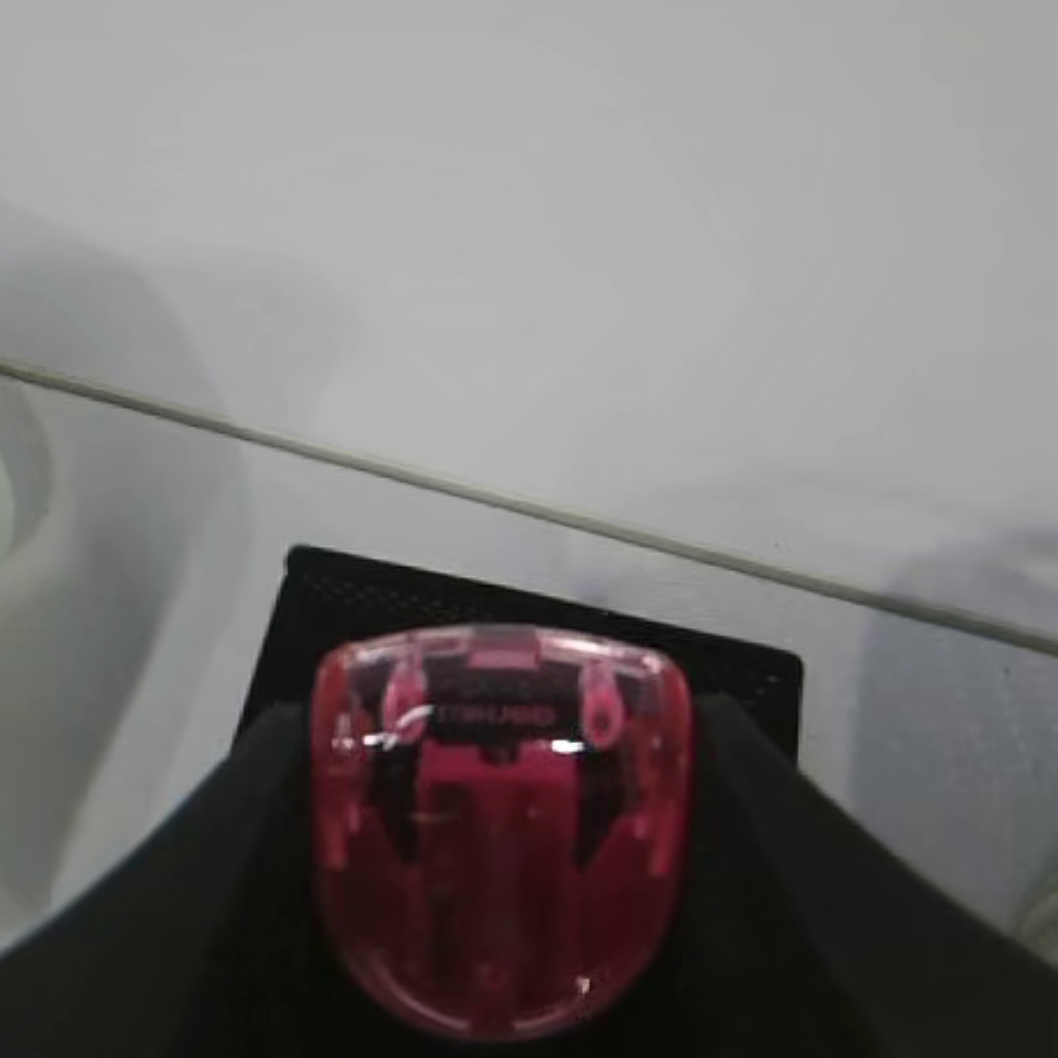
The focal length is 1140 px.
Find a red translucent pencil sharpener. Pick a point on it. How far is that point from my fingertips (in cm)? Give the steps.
Where the fingertips would meet: at (489, 732), depth ≈ 12.1 cm
Red translucent pencil sharpener: at (502, 829), depth ≈ 10.3 cm
Ahead = object depth - fingertip depth = 10.3 - 12.1 = -1.8 cm
Right of the fingertips ≈ 0.1 cm
Down from the fingertips ≈ 0.5 cm
Distance = sqrt(ahead^2 + right^2 + down^2) = sqrt((-1.8)^2 + 0.1^2 + 0.5^2) = 1.9 cm
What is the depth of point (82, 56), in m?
0.338
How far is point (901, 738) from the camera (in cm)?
26.6
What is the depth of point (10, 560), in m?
0.264
